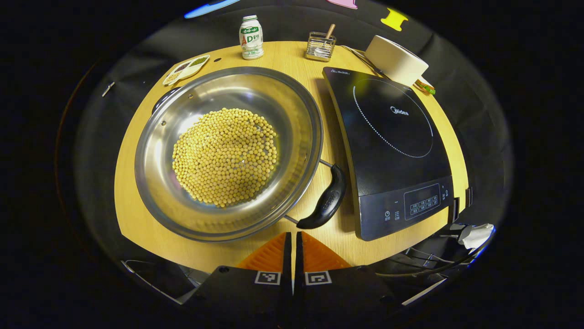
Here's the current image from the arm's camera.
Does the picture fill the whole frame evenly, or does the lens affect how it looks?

The wide-angle lens bends the scene and leaves the corners of the frame dark.

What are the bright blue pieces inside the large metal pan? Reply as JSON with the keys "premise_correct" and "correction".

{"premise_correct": false, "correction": "The pieces in the pan are not blue; they are many small, round, yellowish pieces that look like beans."}

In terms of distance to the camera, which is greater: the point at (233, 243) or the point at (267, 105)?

the point at (267, 105)

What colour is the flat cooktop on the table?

The cooktop is black.

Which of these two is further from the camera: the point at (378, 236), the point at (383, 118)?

the point at (383, 118)

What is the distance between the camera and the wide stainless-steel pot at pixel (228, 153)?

21.0 cm

